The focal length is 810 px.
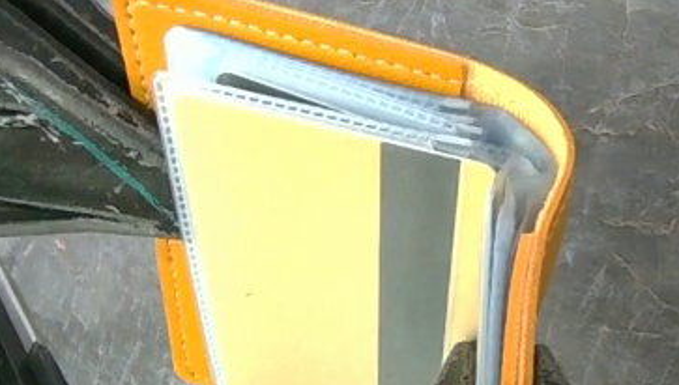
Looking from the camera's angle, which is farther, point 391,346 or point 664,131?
point 664,131

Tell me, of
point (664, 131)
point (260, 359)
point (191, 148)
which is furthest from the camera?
point (664, 131)

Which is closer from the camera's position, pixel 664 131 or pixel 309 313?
pixel 309 313

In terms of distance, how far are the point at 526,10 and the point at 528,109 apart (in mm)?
148

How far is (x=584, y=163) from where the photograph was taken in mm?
224

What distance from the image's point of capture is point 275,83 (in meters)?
0.13

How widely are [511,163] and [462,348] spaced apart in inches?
1.31

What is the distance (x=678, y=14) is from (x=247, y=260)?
13.8 cm

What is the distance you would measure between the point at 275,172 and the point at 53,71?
0.04 metres

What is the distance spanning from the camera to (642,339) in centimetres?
19.5

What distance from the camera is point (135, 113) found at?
0.497ft

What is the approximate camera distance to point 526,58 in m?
0.25

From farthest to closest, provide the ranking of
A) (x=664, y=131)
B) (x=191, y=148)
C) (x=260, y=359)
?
(x=664, y=131) → (x=260, y=359) → (x=191, y=148)

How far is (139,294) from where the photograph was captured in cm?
39.5

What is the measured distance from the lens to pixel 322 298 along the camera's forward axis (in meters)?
0.15

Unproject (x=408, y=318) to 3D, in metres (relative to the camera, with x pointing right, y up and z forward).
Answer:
(0.013, -0.023, 0.144)

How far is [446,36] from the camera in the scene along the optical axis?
0.927ft

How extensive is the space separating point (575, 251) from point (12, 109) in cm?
13.9

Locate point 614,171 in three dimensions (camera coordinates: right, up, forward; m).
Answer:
(0.076, 0.006, 0.215)

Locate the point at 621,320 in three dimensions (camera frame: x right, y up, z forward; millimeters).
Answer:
(74, -33, 201)

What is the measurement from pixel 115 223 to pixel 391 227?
58mm

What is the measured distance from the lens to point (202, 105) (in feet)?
0.46
